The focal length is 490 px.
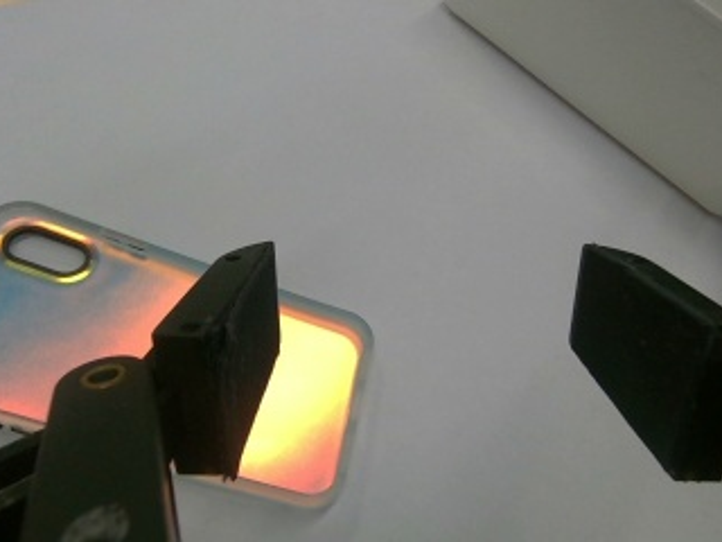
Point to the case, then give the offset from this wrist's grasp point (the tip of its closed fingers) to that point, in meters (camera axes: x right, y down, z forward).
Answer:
[113, 328], offset (-0.103, 0.014, 0.066)

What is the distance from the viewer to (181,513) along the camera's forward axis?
0.504ft

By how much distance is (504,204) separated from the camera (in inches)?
10.74

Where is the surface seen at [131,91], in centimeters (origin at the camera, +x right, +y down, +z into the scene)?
(-11.2, -8.8, 24.1)

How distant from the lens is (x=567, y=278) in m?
0.255

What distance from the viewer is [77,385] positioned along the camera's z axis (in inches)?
2.71

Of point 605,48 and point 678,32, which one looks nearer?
point 678,32

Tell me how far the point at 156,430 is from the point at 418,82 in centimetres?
29.5

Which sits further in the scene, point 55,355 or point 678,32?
point 678,32

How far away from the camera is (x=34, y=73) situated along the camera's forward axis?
230 mm

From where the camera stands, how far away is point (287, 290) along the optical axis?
0.676 feet

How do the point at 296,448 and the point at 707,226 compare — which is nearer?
the point at 296,448

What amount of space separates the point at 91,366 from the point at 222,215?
150 millimetres

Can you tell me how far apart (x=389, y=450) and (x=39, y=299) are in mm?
138

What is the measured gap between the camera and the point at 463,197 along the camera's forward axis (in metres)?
0.266

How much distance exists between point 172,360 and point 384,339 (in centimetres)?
14.2

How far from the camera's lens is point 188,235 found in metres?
0.207

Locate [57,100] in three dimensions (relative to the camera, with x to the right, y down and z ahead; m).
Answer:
(-0.139, -0.078, 0.225)
